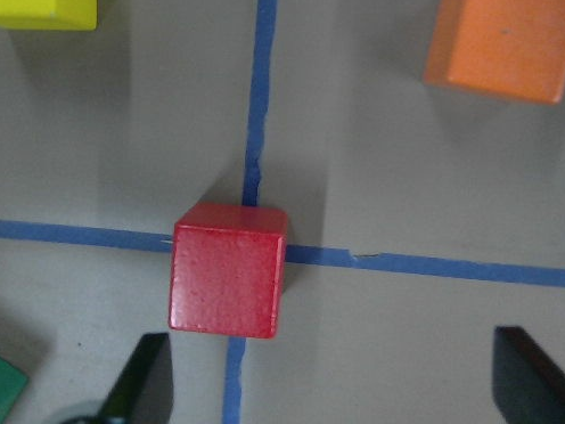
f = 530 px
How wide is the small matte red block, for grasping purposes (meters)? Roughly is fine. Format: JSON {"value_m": 0.05}
